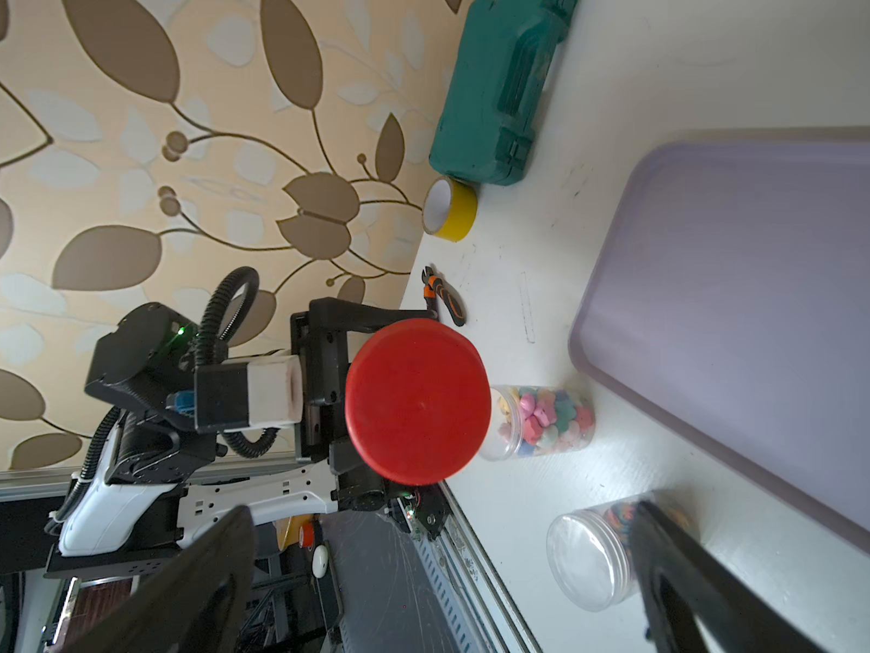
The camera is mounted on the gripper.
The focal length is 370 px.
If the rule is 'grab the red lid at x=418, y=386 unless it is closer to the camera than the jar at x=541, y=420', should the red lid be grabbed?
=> no
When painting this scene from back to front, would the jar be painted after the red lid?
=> no
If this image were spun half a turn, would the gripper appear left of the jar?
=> no
